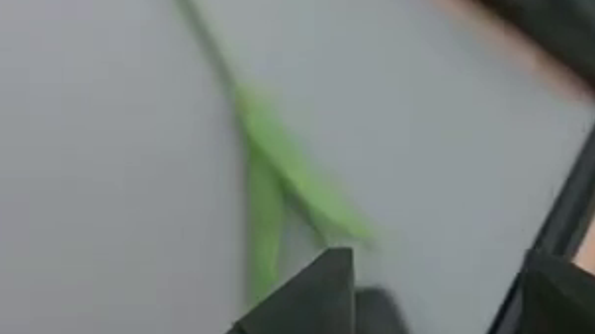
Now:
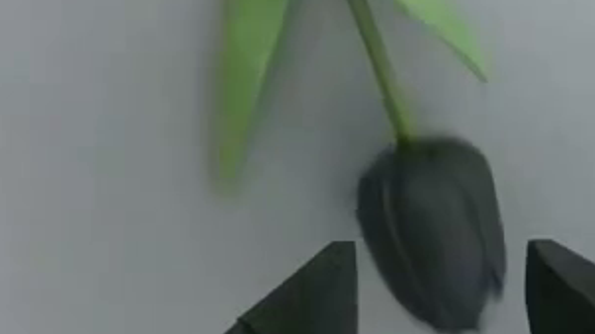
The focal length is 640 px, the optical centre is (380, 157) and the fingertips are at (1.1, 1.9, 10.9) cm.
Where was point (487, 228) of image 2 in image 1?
[400, 327]
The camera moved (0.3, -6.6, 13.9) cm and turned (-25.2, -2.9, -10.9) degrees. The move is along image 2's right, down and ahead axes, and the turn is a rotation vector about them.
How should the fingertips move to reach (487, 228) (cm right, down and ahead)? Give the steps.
Match in image 1: (400, 327)
Lens distortion: small
With the camera's turn undone = (400, 327) rotated by (25.2, 2.9, 10.9) degrees = (427, 46)
Disparity in y = 46 - 228 = -182 px
Pixels from centre = 46 - 157 = -111 px
Depth = (focal length * move down - pixels from centre * move ahead) / disparity = (640 * (-6.6) - (-111) * 13.9) / (-182) = (-4224 - (-1542.9)) / (-182) = -2681.1 / (-182) = 14.7 cm
Right of the camera = (x - centre x) * depth / focal length = (487 - 380) * 14.7 / 640 = 2.5 cm
Down from the camera = (y - centre y) * depth / focal length = (228 - 157) * 14.7 / 640 = 1.6 cm
Offset = (right, down, depth) - fingertips = (2.5, 1.6, 14.7) - (1.1, 1.9, 10.9) = (1.4, -0.3, 3.8) cm
Is that point where the fingertips would close? no
